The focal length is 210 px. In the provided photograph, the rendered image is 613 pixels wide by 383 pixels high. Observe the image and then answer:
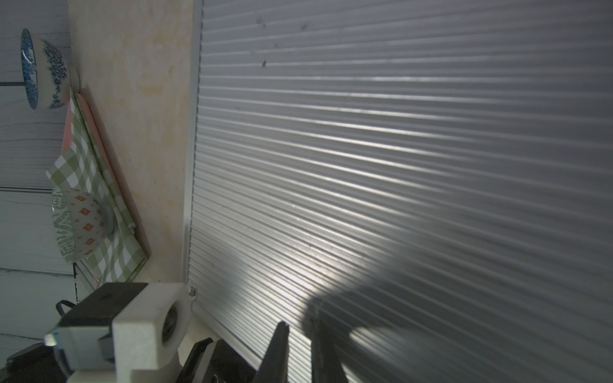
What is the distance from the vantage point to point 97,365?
3.69 inches

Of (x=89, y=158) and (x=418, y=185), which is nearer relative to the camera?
(x=418, y=185)

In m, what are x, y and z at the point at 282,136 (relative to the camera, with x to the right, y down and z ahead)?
(-0.009, -0.023, 0.089)

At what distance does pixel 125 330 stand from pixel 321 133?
0.114 metres

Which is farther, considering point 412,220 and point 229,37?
point 229,37

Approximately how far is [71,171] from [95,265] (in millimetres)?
130

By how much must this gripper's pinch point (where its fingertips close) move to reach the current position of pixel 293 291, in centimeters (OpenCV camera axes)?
(-0.5, -1.4, -0.4)

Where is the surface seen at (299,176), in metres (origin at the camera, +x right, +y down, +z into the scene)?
(-0.001, -0.008, 0.086)

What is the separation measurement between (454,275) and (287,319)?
0.068 m

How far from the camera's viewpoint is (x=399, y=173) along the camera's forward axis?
6.5 cm

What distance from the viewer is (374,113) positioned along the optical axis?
67 millimetres

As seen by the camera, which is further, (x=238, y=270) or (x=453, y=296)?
(x=238, y=270)

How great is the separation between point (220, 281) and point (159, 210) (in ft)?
0.351

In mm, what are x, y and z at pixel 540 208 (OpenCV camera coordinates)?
(55, 2, 50)

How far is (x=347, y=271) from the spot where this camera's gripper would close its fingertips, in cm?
3.7

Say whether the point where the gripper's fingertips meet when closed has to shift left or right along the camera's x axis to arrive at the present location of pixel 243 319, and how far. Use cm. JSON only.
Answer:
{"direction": "left", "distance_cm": 3.3}

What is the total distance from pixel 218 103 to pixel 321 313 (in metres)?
0.104

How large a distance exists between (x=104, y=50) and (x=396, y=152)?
0.975 ft

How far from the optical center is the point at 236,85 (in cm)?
10.0

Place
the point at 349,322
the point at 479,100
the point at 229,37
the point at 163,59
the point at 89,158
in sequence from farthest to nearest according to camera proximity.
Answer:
the point at 89,158 → the point at 163,59 → the point at 229,37 → the point at 349,322 → the point at 479,100

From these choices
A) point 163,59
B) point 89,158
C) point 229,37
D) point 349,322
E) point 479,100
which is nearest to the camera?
point 479,100

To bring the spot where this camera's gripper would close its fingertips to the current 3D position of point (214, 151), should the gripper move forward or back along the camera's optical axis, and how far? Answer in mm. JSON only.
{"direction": "forward", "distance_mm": 21}

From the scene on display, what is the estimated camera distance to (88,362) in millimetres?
93

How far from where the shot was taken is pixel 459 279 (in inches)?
2.36

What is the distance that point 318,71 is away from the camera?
0.076 metres

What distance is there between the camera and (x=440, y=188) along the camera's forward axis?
60mm

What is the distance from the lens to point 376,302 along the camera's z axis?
0.070m
